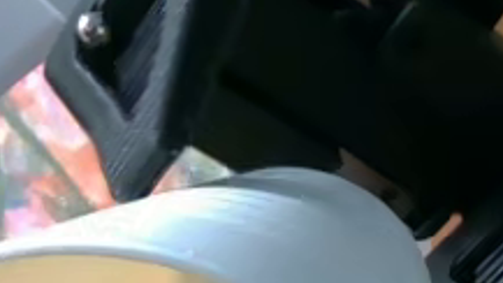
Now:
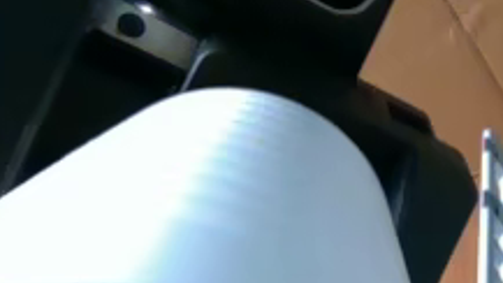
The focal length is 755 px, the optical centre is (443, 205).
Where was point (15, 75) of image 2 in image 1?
moved
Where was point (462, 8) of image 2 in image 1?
out of view
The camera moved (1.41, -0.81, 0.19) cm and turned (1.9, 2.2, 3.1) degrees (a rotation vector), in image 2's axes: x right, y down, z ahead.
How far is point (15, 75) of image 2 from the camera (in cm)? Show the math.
Match in image 1: it moved, so can't triangulate
Estimated depth ≈ 13.6 cm
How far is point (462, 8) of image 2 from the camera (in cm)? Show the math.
Match in image 1: out of view, so can't triangulate
Estimated depth ≈ 80.9 cm
